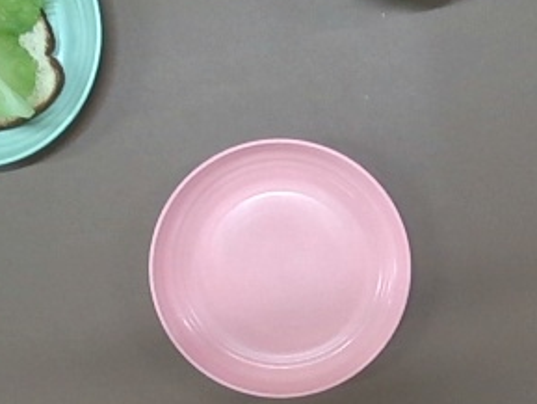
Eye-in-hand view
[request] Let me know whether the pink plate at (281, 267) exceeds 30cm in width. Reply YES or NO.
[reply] NO
